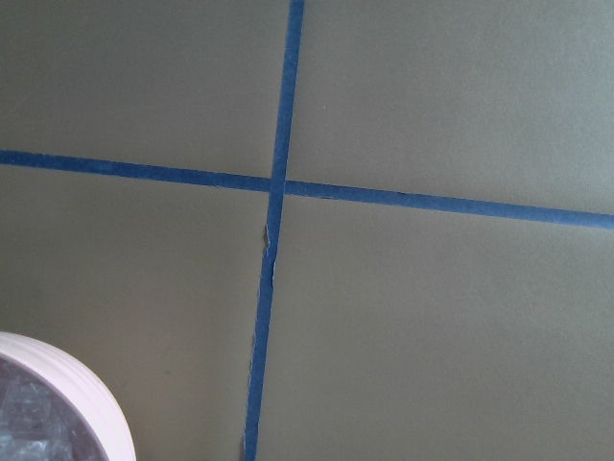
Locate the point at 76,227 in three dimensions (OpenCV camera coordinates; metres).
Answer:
(-0.162, -0.001, 0.311)

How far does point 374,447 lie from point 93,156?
11.33 inches

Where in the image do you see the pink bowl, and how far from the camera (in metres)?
[86,383], 0.245 metres

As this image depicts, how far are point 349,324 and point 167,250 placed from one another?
140 mm

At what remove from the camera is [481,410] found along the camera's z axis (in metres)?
0.323

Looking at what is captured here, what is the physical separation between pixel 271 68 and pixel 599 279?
0.926 ft

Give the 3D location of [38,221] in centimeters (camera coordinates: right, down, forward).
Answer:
(-18.8, -0.5, 31.0)

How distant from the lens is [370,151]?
316mm

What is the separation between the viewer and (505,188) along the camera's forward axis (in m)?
0.320

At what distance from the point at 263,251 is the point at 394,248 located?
0.094m

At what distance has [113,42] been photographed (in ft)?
1.012

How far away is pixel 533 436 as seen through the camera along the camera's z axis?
12.77 inches

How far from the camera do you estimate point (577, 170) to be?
0.321 m

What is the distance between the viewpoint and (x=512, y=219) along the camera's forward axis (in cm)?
32.0

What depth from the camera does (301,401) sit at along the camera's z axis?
318mm
